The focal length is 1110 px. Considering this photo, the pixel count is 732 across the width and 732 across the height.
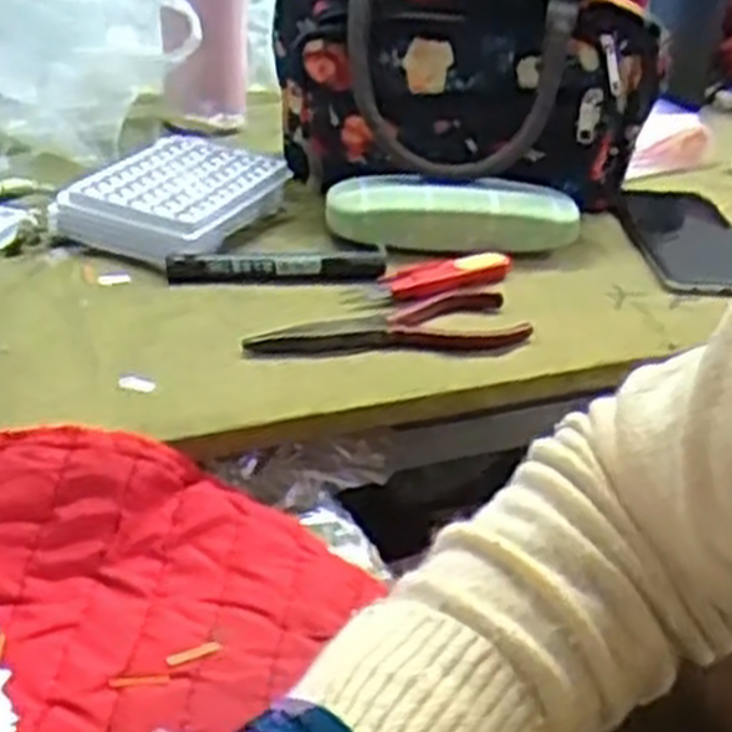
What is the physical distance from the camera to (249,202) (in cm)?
71.4

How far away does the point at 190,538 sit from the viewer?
1.615 ft

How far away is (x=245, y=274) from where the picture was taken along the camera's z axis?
66.2 cm

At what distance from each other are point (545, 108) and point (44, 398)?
1.235 ft

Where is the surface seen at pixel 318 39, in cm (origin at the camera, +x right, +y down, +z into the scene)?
(-3.0, -20.9, 72.9)

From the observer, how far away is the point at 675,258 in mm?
1146

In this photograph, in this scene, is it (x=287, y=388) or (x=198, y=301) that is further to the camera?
(x=198, y=301)

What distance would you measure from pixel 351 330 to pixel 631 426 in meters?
0.248

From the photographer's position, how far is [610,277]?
0.697 m

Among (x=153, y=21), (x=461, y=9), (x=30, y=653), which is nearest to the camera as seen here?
(x=30, y=653)

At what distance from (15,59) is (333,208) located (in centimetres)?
29.7

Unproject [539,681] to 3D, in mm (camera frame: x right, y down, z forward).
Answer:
(54, 99, 340)

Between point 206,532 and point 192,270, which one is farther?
point 192,270

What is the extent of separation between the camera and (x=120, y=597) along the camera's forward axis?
46.5 cm

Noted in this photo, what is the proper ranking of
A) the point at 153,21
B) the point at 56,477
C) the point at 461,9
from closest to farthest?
the point at 56,477 → the point at 461,9 → the point at 153,21

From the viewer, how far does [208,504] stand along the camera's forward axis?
508mm

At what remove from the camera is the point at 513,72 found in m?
0.725

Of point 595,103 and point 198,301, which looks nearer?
point 198,301

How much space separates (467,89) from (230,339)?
257mm

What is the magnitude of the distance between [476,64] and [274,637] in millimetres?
428

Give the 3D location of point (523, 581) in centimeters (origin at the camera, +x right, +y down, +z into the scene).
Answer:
(5.2, 7.1, 36.2)

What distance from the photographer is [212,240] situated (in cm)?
67.5

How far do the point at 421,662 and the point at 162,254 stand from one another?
1.302 feet
